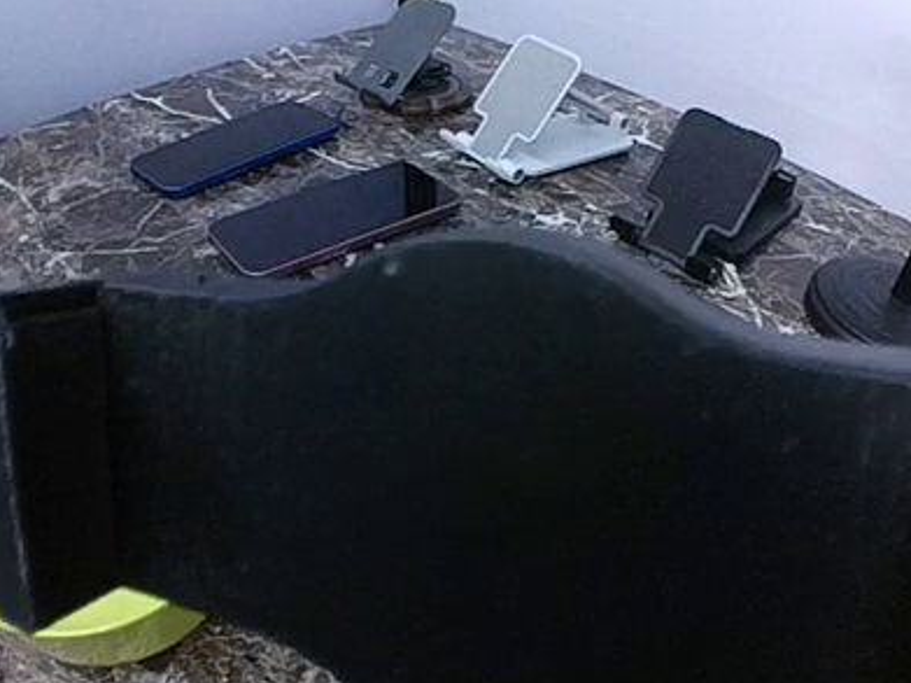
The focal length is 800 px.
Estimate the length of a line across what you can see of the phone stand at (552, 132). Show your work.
Actual span ≈ 8.8 cm
Edge pixels: (492, 82), (586, 161)
Apparent span = √((586 − 492)² + (161 − 82)²) = 123 px
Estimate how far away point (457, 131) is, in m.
0.585
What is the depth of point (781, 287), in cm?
46.7
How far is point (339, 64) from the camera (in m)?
0.680
